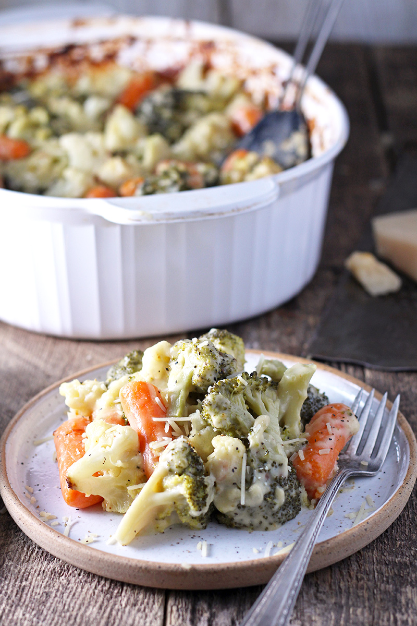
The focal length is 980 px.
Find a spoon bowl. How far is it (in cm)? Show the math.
Pixel: (280, 137)
Edge pixels: (242, 137), (309, 140)
Apparent size = sqrt((309 - 242)^2 + (140 - 137)^2) = 67 px
True size ≈ 5.4 cm
Depth = focal length * true size / apparent size = 980 * 5.4 / 67 = 79.0 cm
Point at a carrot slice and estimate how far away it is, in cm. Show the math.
Pixel: (323, 447)
Edge pixels: (307, 494), (342, 404)
Apparent size = sqrt((342 - 307)^2 + (494 - 404)^2) = 97 px
True size ≈ 4.8 cm
Depth = focal length * true size / apparent size = 980 * 4.8 / 97 = 48.5 cm
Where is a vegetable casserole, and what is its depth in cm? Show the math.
Pixel: (199, 438)
Edge pixels: (56, 444), (356, 429)
Apparent size = sqrt((356 - 56)^2 + (444 - 429)^2) = 300 px
True size ≈ 14.5 cm
Depth = focal length * true size / apparent size = 980 * 14.5 / 300 = 47.4 cm
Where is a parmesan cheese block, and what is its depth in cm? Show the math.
Pixel: (372, 273)
Edge pixels: (348, 256), (397, 290)
Apparent size = sqrt((397 - 348)^2 + (290 - 256)^2) = 60 px
True size ≈ 4.6 cm
Depth = focal length * true size / apparent size = 980 * 4.6 / 60 = 75.1 cm
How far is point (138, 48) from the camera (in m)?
0.925
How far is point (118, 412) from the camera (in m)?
0.490
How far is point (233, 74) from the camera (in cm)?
89.3
